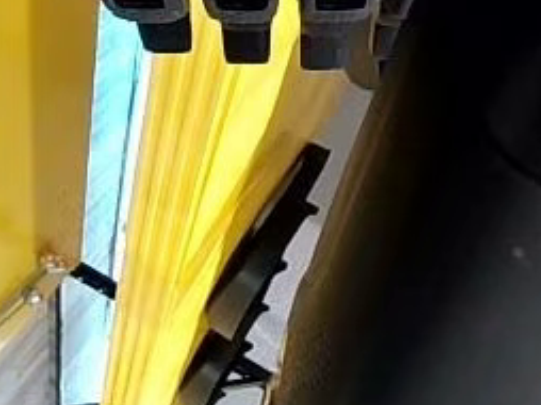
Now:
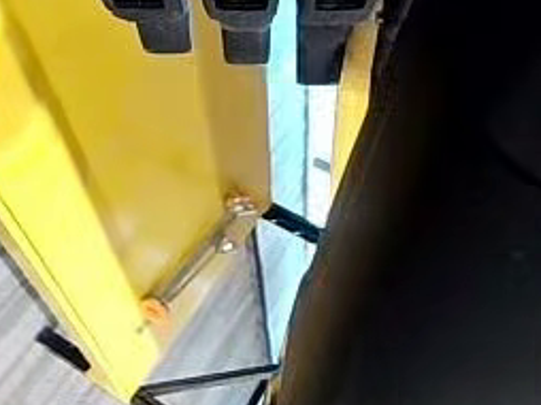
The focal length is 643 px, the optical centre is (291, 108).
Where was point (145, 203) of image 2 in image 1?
out of view
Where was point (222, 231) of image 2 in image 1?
[32, 284]
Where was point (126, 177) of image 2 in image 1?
out of view
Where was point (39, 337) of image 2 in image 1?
out of view
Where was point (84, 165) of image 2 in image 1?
out of view
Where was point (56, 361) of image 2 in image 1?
out of view
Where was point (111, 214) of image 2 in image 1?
out of view
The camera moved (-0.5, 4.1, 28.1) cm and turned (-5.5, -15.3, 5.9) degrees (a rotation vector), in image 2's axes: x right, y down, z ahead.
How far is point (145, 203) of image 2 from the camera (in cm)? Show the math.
Match in image 1: out of view, so can't triangulate
Depth by eye ≈ 87.3 cm
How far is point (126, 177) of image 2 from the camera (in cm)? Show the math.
Match in image 1: out of view, so can't triangulate
Depth by eye ≈ 81.2 cm
